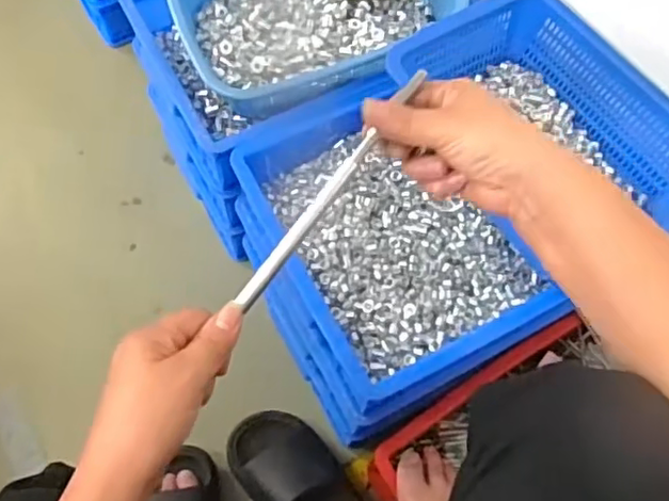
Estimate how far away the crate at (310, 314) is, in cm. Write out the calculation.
Endpoints: (293, 123), (459, 380)
True size ≈ 33.9 cm
Size in the image = √((459 − 293)² + (380 − 123)²) = 306 px
Focal length ≈ 650 px
Distance from the camera = focal length × true size ÷ size in the image = 650 × 33.9 ÷ 306 = 72.0 cm
